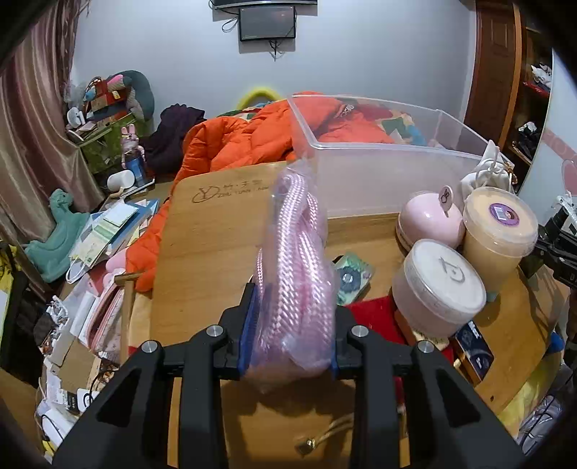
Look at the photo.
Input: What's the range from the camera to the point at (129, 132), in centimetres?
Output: 76.1 cm
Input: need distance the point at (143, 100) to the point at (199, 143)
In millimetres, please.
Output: 1431 mm
